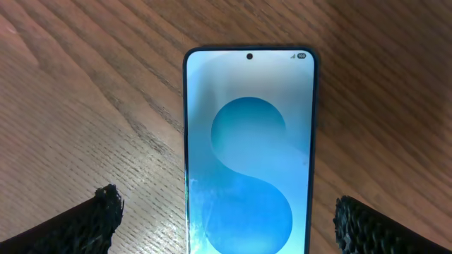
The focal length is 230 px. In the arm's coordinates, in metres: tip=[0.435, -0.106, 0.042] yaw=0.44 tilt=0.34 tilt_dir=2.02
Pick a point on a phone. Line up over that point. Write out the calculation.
Phone: at (250, 84)
Going straight down, the gripper lands at: (226, 177)
Offset right in the image ~ 0.012 m
Offset up in the image ~ 0.054 m
Image right, in the arm's axes = (cos(yaw), sin(yaw)) = (cos(0.44), sin(0.44)) = (0.905, 0.426)
Image up, in the arm's axes = (-sin(yaw), cos(yaw)) = (-0.426, 0.905)
Move = offset right * image right + offset up * image up = 0.012 * (0.905, 0.426) + 0.054 * (-0.426, 0.905) = (-0.012, 0.054) m
Target = tip + move = (0.435, -0.106) + (-0.012, 0.054) = (0.423, -0.052) m
Distance to move = sqrt((-0.012)**2 + 0.054**2) = 0.055 m
Lined up to begin with (within 0.02 m)? 0.055 >= 0.02, so no
